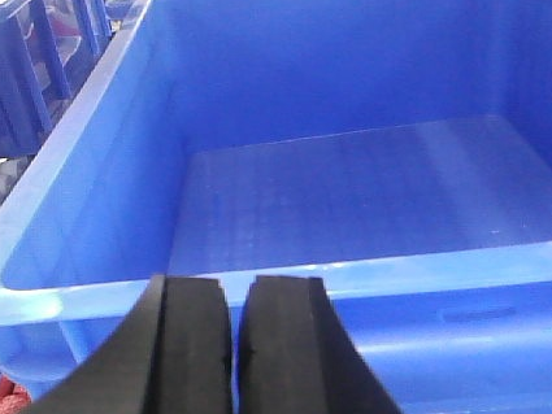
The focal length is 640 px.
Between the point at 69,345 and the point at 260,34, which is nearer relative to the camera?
the point at 69,345

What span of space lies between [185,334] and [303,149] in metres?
0.505

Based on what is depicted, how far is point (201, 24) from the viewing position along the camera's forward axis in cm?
55.5

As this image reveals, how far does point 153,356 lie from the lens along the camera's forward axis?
3.77 inches

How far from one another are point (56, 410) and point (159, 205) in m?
0.390

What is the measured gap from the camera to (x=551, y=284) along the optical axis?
0.615 feet

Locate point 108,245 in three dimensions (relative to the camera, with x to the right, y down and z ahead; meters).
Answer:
(-0.089, 0.021, 0.337)

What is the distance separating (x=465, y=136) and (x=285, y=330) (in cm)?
50.9

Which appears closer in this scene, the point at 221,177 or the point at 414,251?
the point at 414,251

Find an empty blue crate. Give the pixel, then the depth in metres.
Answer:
(370,195), 0.528 metres

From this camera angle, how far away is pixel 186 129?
59.6cm

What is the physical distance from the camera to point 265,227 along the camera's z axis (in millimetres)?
506

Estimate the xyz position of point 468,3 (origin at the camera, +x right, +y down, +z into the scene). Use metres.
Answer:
(0.160, -0.172, 0.555)

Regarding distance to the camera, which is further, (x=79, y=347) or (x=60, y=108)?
(x=60, y=108)

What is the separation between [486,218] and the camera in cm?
48.0

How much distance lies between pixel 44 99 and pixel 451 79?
1.452 feet

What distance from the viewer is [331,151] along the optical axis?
1.960 ft

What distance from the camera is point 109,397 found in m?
0.082
